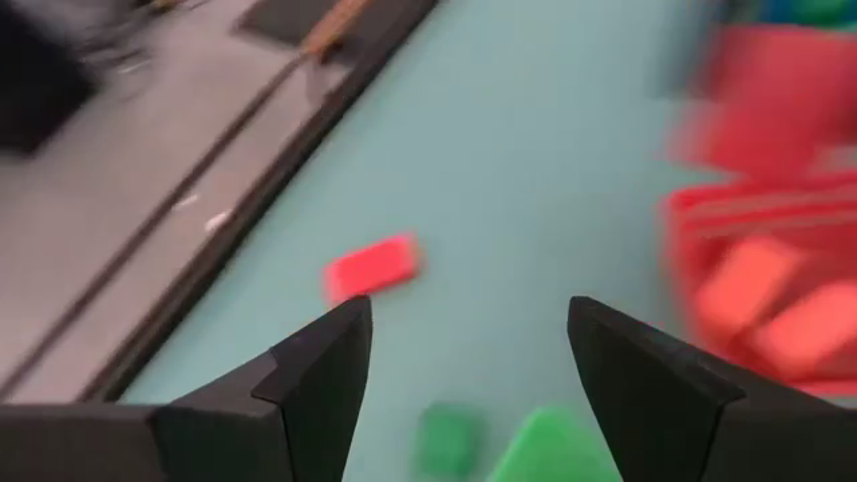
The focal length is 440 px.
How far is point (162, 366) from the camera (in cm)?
31.5
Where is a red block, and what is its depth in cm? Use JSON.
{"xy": [376, 267], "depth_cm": 30.5}
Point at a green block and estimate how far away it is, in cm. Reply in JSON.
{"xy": [450, 435], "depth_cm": 24.6}
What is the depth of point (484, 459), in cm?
25.4
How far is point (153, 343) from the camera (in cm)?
31.5
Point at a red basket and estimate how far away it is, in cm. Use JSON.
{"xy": [805, 213], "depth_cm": 24.9}
